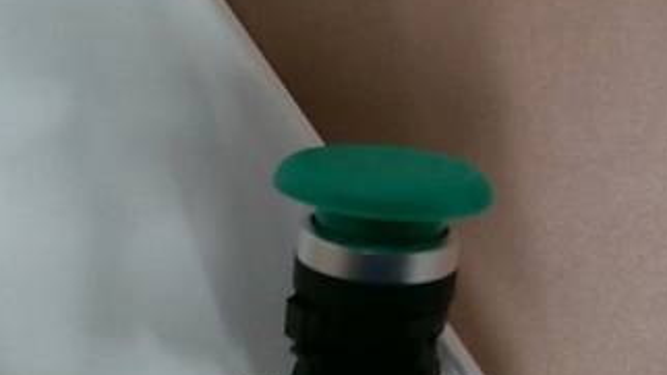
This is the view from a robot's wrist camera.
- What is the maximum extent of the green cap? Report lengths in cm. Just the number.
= 3.8
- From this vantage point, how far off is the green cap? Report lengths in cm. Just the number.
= 13.6
